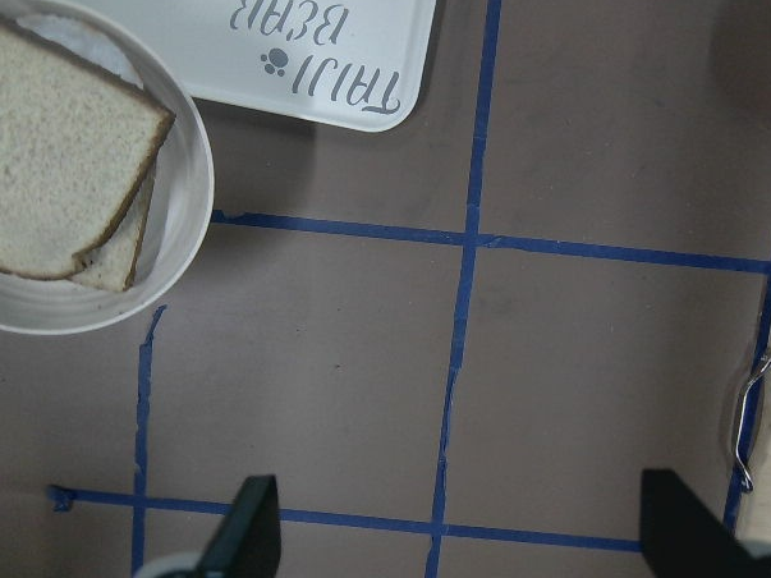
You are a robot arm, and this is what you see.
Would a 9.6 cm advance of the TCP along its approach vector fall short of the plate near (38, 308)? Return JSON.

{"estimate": true}

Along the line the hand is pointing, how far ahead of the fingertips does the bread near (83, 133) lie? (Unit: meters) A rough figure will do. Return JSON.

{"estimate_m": 0.16}

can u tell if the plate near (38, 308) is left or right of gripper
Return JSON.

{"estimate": "left"}

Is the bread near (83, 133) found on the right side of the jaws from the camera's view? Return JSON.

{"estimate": false}

